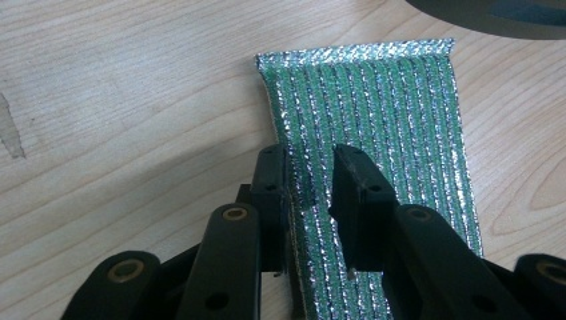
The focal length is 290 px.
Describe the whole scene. A light wood-grain surface fills the background, with a flat, green and silver striped item lying on it. Black gripper fingers reach in from the bottom, one on either side of the item's left edge. Part of a dark curved object shows at the top right.
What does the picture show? A black two-fingered gripper is positioned over a flat green item with sparkly silver stripes on a wood-grain surface.
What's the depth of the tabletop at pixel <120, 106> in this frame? 12.0 cm
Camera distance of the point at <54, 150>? 11.5 cm
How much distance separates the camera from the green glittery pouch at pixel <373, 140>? 11.7 cm
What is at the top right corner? Part of a dark, curved object
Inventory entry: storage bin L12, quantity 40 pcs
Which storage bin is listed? L12
